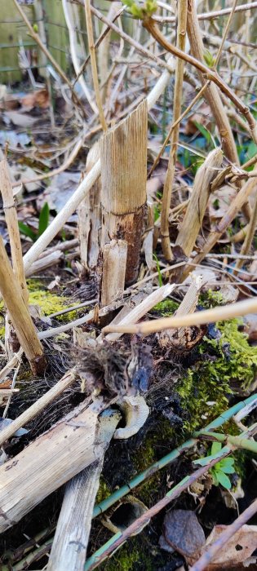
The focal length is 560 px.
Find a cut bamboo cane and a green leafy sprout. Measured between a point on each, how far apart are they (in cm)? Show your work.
Cut bamboo cane: pixel (125, 183), depth: about 29.3 cm
Green leafy sprout: pixel (219, 466), depth: about 30.2 cm
Gap in the image plane: about 16.0 cm
Depth gap = 30.2 - 29.3 = 0.9 cm
Distance = sqrt(gap in the image plane^2 + depth gap^2) = sqrt(16.0^2 + 0.9^2) = 16.0 cm
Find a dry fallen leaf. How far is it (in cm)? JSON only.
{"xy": [183, 533], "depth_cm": 29.9}
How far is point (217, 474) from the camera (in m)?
0.299
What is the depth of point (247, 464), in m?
0.347
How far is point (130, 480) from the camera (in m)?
0.291
